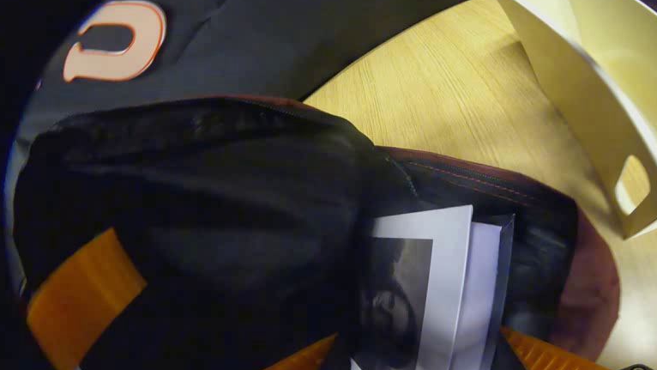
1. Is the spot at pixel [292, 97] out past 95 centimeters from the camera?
Nope
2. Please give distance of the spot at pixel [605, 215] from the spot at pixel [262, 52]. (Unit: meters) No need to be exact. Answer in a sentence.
The direct distance between the spot at pixel [605, 215] and the spot at pixel [262, 52] works out to 0.53 meters.
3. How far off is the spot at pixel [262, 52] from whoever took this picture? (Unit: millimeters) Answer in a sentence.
Measured from the camera, the spot at pixel [262, 52] is 428 millimeters away.
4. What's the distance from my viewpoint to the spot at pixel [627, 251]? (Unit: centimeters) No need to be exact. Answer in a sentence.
In camera coordinates, the spot at pixel [627, 251] has a depth of 11 centimeters.
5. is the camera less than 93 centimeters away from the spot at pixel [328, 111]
Yep
